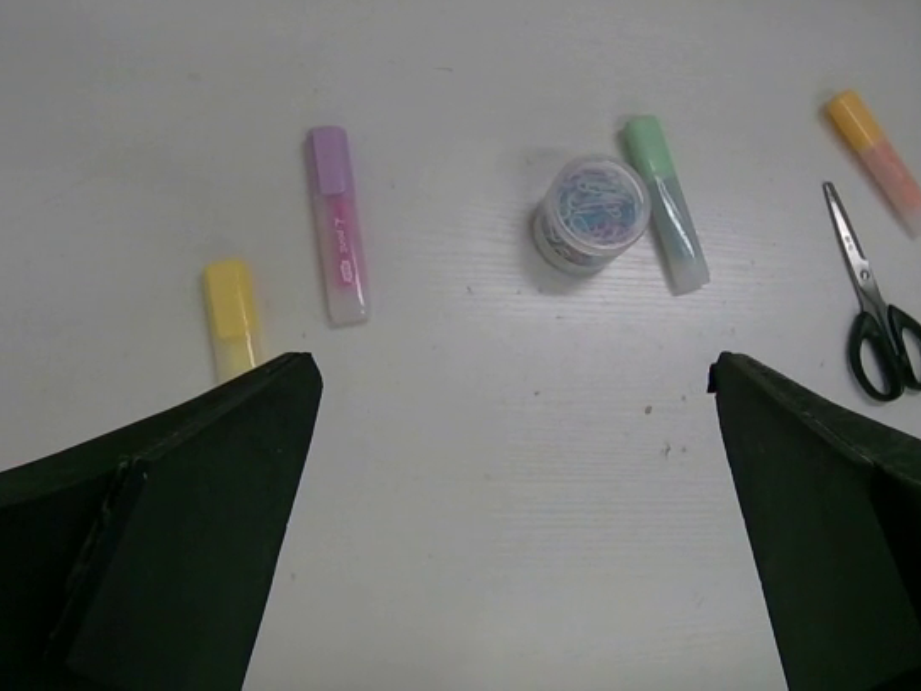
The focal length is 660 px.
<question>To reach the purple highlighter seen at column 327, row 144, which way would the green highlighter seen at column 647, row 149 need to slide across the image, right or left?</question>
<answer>Left.</answer>
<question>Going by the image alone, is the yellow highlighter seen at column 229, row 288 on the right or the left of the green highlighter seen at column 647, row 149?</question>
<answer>Left.</answer>
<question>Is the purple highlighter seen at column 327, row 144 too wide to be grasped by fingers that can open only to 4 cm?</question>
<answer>No.</answer>
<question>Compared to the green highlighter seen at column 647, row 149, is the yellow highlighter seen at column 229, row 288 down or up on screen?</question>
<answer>Down.</answer>
